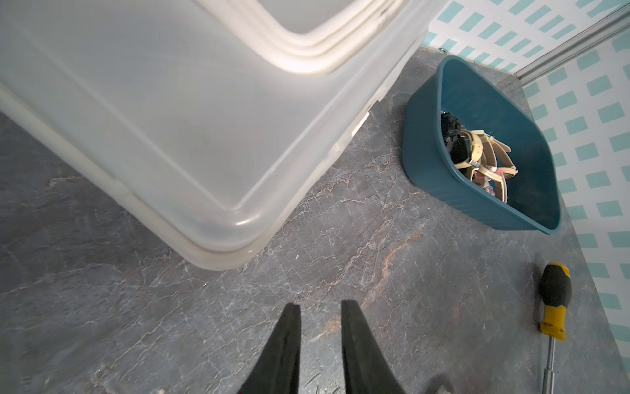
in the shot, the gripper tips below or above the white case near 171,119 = below
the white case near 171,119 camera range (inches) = 2.4
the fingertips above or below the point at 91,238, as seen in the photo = below
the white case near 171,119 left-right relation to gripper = left
